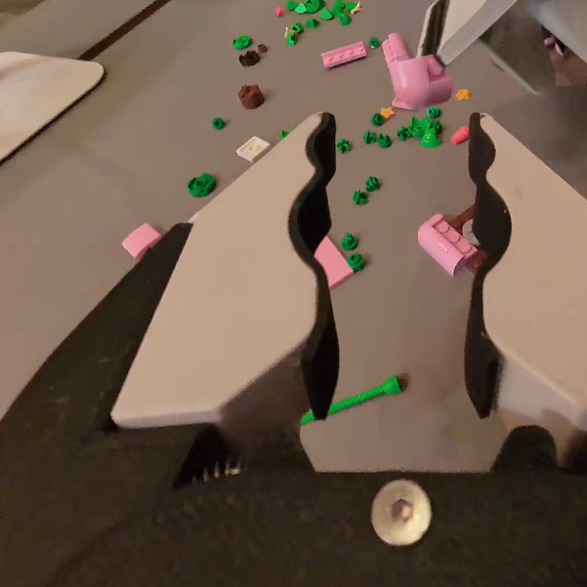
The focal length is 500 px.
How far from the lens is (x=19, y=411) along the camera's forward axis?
7.7 cm

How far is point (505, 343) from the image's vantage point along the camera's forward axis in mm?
70

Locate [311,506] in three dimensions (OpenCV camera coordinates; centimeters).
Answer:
(0.3, 2.1, 5.8)

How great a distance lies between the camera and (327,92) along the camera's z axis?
0.330 meters

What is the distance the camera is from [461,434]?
19.2 cm

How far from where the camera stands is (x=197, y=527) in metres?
0.059

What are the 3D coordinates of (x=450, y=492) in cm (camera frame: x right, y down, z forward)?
(1.7, 2.0, 5.6)

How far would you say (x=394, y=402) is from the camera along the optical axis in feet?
0.678

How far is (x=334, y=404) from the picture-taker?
21.2 centimetres

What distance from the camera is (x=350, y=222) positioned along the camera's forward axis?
262 mm

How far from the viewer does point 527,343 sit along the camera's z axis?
70 millimetres

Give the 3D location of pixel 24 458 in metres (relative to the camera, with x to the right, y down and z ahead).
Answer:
(-0.029, 0.018, 0.073)
